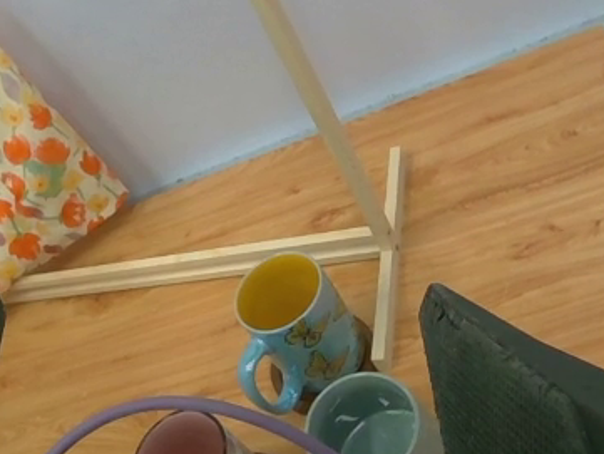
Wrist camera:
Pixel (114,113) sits 93.1 cm from the camera.
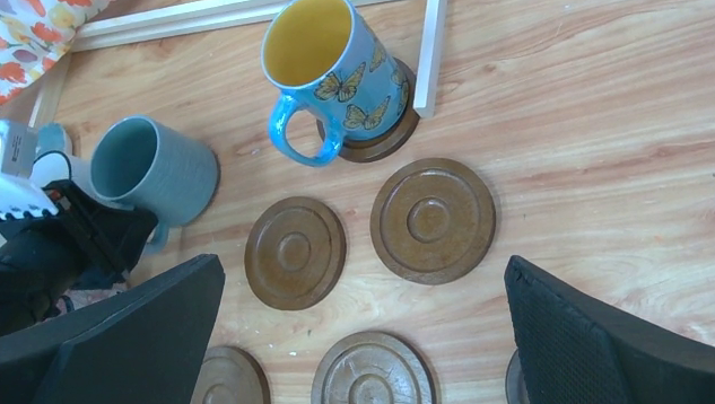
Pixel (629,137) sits 36.4 cm from the camera.
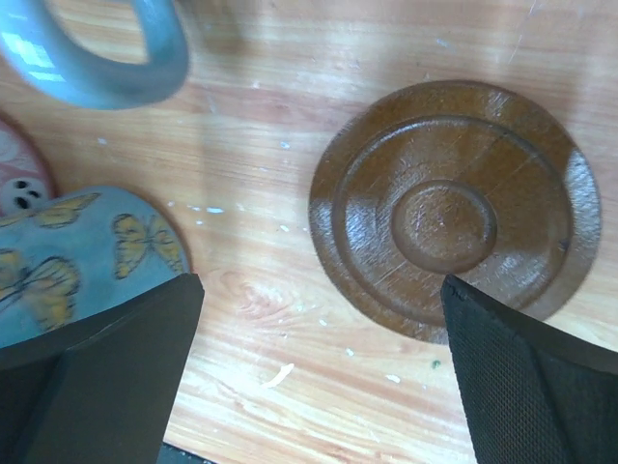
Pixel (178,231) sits 22.6 cm from the camera.
